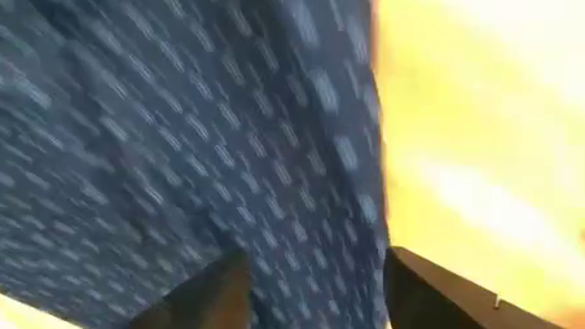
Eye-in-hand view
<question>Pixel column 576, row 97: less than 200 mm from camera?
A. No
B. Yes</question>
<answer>B</answer>
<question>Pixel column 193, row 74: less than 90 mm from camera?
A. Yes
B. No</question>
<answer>B</answer>
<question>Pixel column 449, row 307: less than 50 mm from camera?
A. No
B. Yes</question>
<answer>A</answer>
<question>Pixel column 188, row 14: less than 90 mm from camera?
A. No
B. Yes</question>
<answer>A</answer>
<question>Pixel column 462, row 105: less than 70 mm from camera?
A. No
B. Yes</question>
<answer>A</answer>
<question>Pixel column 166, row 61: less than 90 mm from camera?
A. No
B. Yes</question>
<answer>A</answer>
